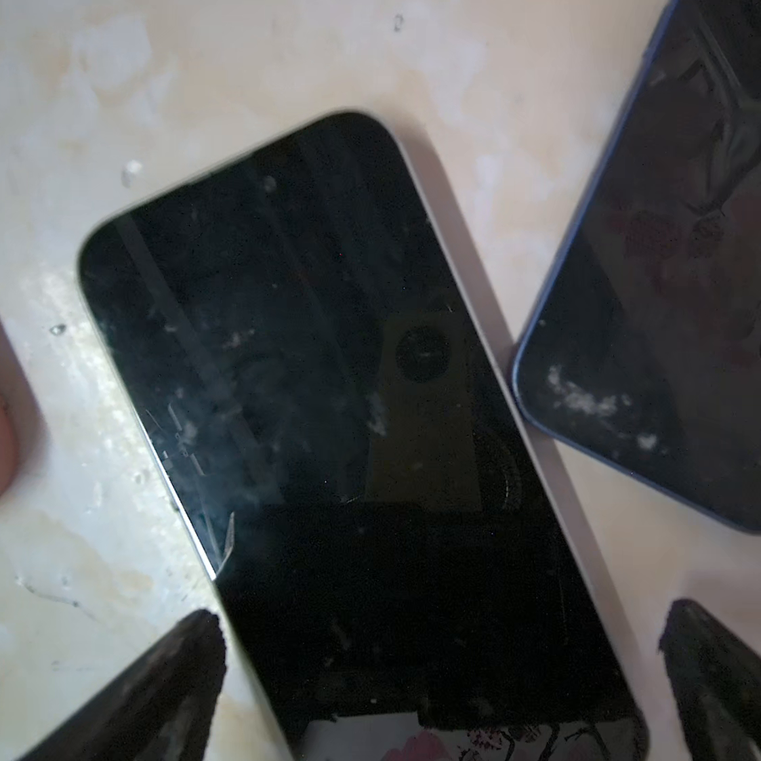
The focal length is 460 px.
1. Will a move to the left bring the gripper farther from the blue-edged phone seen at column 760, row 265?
Yes
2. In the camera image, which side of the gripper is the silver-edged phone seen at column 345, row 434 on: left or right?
Left
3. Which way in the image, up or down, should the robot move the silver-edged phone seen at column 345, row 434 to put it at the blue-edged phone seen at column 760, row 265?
Up
